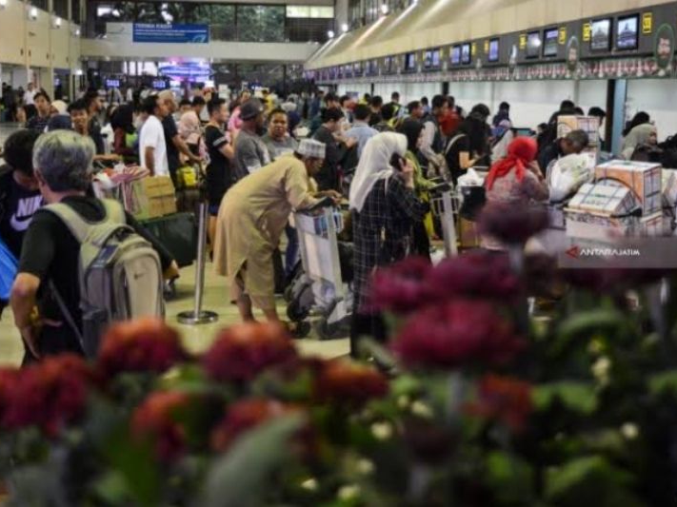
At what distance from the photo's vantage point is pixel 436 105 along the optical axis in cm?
1294

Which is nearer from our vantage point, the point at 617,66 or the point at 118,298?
the point at 118,298

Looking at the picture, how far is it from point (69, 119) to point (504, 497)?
9485mm

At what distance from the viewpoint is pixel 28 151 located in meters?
4.03

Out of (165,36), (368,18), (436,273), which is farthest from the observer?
(165,36)

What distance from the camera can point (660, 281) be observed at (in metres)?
1.34

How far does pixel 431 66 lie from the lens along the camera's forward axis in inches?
747

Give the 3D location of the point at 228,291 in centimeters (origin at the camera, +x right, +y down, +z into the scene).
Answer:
(-98, 34, 890)

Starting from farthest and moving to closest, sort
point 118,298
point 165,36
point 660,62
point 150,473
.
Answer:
point 165,36 > point 660,62 > point 118,298 > point 150,473

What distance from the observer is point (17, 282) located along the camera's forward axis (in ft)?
10.00

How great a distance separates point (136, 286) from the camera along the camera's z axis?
3198mm

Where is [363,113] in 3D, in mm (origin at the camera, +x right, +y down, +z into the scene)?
(261, -1475, 10501)

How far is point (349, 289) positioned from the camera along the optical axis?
7.18 metres

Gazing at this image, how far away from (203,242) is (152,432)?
7024mm

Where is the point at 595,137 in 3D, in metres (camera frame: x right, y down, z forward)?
(2.05, -0.93, 7.97)

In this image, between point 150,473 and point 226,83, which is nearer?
point 150,473

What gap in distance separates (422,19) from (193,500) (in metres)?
19.3

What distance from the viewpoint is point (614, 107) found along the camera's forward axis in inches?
477

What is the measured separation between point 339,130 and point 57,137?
299 inches

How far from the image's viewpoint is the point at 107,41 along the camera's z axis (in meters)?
49.0

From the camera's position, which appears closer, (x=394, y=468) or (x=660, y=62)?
(x=394, y=468)

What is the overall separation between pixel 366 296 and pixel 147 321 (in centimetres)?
461

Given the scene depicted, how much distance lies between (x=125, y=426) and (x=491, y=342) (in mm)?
385
